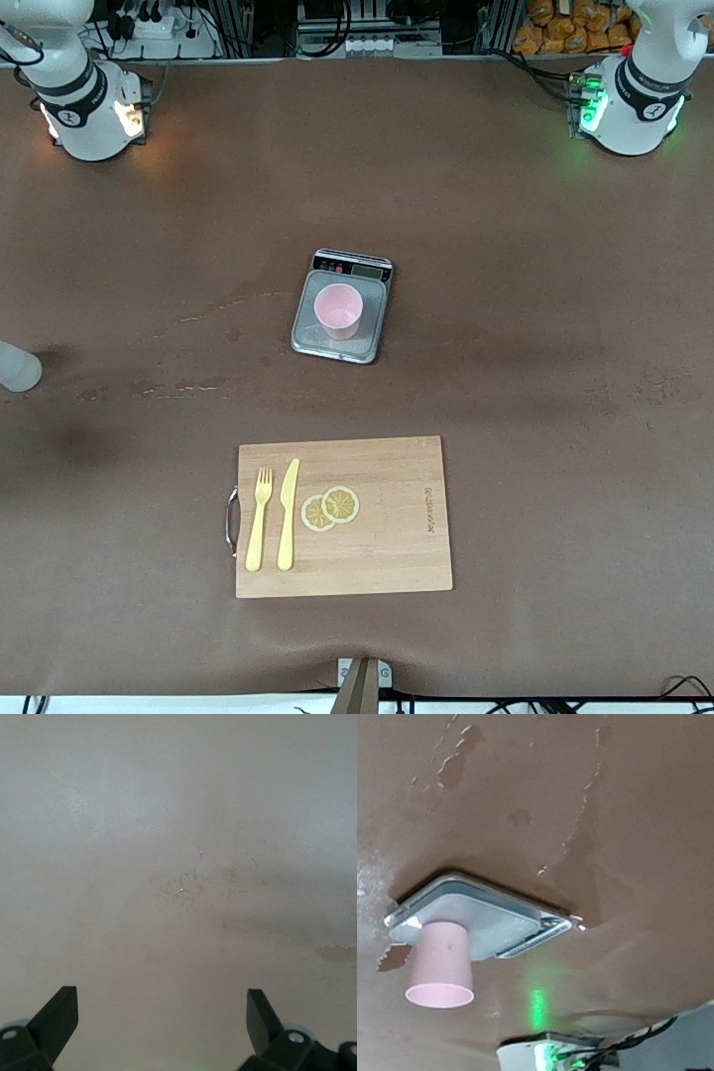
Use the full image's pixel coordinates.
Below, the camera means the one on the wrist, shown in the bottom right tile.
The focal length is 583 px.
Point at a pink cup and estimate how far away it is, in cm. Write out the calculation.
Position in the image: (441, 965)
Endpoints: (439, 923), (439, 1008)
Size in the image = 1008 − 923 = 85 px
True size ≈ 9.9 cm
Depth = focal length × true size ÷ size in the image = 583 × 9.9 ÷ 85 = 67.9 cm
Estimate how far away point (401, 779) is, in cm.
52.6
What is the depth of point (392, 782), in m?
0.53
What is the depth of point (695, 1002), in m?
1.15
